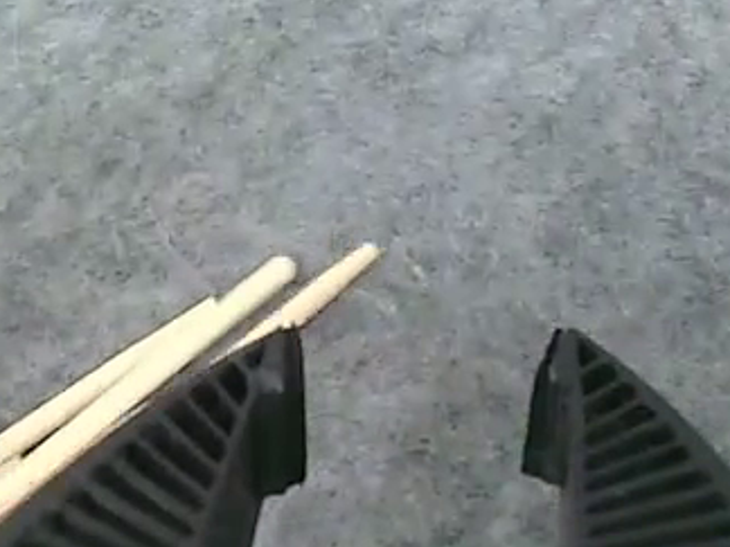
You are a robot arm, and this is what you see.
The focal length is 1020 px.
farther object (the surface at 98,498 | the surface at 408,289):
the surface at 408,289
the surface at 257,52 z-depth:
236 mm
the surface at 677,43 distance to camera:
214 mm
